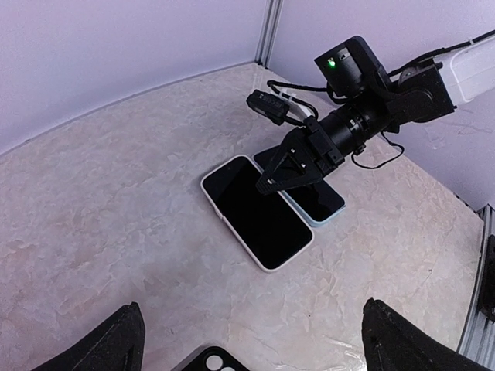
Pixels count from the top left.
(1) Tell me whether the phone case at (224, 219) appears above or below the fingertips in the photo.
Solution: The phone case at (224, 219) appears above the fingertips in the photo.
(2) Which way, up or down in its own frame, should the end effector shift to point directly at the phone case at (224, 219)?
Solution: It's down.
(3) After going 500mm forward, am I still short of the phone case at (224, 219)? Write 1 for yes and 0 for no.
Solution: 0
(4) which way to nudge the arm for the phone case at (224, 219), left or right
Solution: Going by the photo, left.
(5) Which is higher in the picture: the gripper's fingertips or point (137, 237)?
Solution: Point (137, 237) is higher in the picture.
